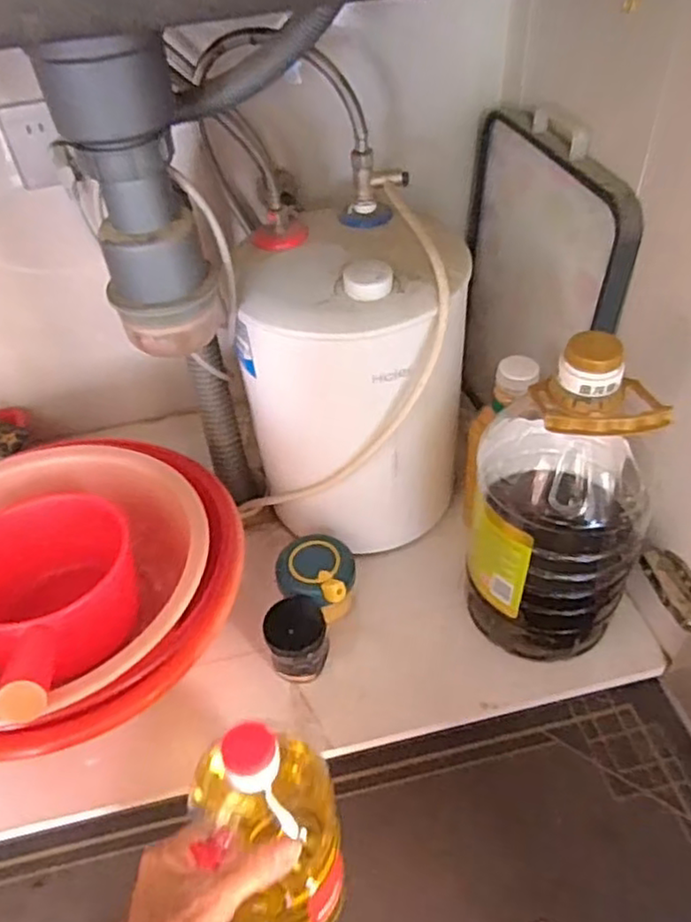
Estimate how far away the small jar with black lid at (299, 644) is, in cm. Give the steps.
Edges: (295, 596), (295, 683)
Physical span ≈ 9.0 cm
Apparent span = 683 - 596 = 87 px
Focal length ≈ 680 px
Distance = focal length * physical span / apparent span = 680 * 9.0 / 87 = 70.3 cm
